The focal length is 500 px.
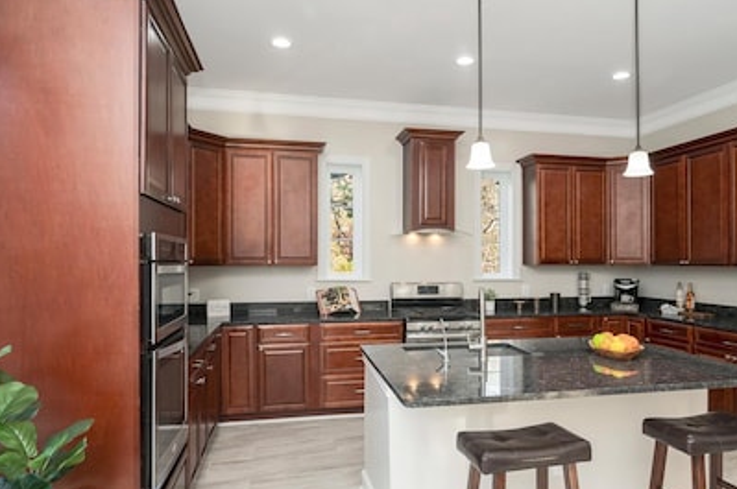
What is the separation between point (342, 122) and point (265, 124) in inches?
29.3

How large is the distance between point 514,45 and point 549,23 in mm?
354

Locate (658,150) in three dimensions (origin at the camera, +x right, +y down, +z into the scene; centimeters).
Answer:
(296, -94, 504)

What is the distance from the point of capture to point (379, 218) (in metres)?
5.07

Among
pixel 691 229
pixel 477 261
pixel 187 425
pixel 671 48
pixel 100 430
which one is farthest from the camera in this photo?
pixel 477 261

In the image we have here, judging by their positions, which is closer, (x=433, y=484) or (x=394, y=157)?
(x=433, y=484)

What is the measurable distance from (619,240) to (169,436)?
15.2 ft

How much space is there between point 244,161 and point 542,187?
294cm

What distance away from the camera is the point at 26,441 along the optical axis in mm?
1362

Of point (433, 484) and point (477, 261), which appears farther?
point (477, 261)

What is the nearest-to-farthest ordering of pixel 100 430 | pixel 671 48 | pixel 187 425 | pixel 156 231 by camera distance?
1. pixel 100 430
2. pixel 156 231
3. pixel 187 425
4. pixel 671 48

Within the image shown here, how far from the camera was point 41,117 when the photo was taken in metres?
1.84

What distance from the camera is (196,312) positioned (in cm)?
457

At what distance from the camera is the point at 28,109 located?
184cm

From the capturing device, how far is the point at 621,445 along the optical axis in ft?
7.61

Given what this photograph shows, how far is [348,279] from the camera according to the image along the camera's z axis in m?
5.02

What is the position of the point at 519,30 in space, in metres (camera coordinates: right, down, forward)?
(1.05, -1.44, 3.50)

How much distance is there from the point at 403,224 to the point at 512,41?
6.61 feet

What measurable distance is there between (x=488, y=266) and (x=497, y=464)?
381 cm

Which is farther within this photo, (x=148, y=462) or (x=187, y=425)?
(x=187, y=425)

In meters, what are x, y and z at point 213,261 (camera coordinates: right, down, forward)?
(-1.34, 0.17, 4.43)

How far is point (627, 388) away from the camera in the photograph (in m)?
1.83

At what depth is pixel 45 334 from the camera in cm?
179
